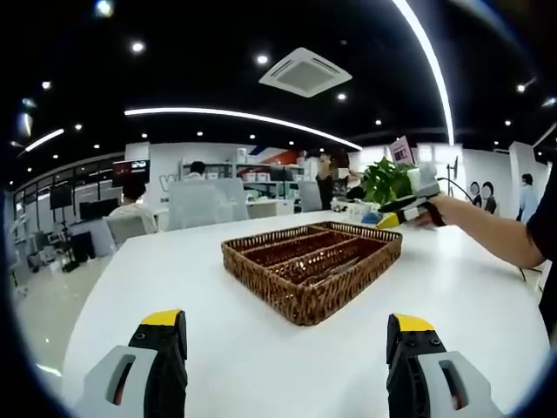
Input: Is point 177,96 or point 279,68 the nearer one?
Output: Point 279,68.
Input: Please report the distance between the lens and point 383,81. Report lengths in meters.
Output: Around 1.99 metres.
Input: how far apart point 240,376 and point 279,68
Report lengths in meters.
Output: Around 2.61 metres.
